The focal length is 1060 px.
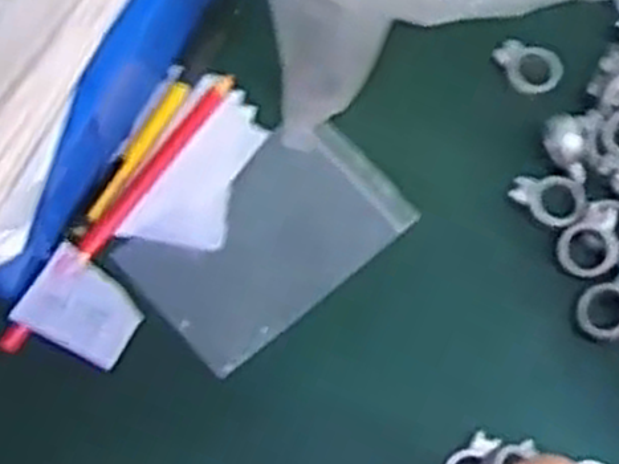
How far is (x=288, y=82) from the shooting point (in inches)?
20.39

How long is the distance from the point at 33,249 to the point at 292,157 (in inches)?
5.11

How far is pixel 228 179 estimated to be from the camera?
0.513 metres

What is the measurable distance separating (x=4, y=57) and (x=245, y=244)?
14.5 cm

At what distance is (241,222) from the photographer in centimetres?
50.8

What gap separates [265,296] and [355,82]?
0.110 metres

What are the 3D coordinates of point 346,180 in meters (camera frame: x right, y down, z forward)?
(0.018, -0.025, 0.514)

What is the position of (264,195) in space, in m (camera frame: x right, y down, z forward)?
(-0.022, -0.017, 0.512)

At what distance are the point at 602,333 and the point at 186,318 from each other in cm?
18.9

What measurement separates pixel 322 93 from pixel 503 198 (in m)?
0.101

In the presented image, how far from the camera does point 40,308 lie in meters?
0.479

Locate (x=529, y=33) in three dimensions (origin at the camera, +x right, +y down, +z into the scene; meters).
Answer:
(0.112, -0.101, 0.544)

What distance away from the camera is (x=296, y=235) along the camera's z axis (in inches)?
19.99

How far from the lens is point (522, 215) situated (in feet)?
1.666

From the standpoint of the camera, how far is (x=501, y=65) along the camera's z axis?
1.755 feet

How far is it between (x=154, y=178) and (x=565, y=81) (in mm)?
209

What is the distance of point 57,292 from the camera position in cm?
48.1

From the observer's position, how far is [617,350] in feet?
1.573
